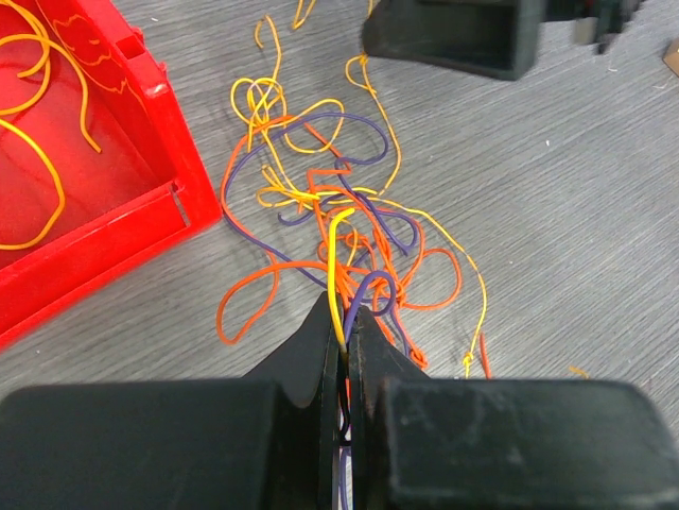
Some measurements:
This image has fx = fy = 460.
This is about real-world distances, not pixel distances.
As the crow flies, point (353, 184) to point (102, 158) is 0.127 m.
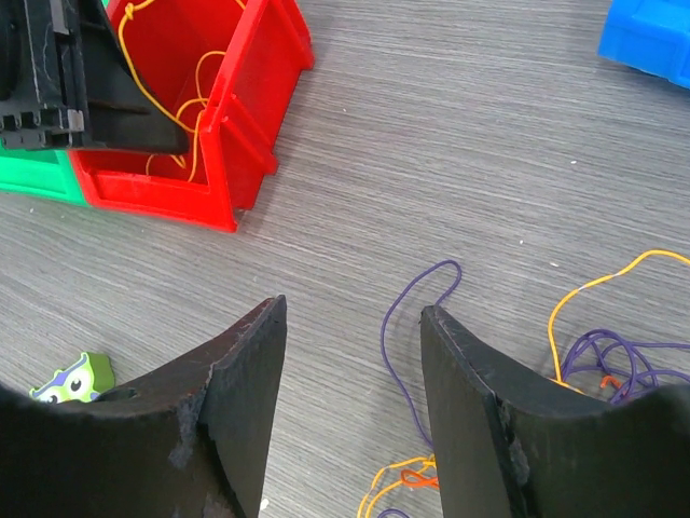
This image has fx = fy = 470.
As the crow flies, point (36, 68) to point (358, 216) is 0.180 m.
